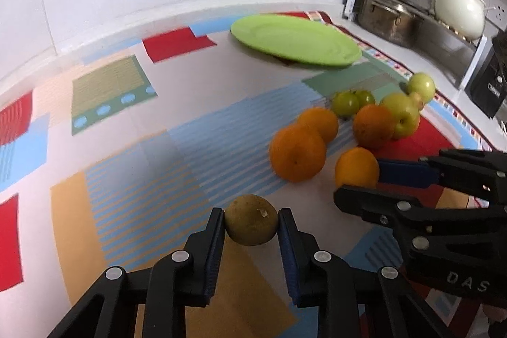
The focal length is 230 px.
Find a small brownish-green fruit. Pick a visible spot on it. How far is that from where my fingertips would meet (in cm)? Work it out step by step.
Where the fingertips would meet: pixel (250, 215), depth ≈ 13.1 cm
Small brownish-green fruit: pixel (251, 219), depth ≈ 10.4 cm
Forward = object depth - fingertip depth = 10.4 - 13.1 = -2.7 cm
Right of the fingertips ≈ 0.0 cm
Down from the fingertips ≈ -0.5 cm
Distance = √(forward² + right² + down²) = √((-2.7)² + 0.0² + (-0.5)²) = 2.7 cm
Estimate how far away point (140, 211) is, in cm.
14.1
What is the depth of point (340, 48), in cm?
32.8
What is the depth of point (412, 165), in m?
0.122
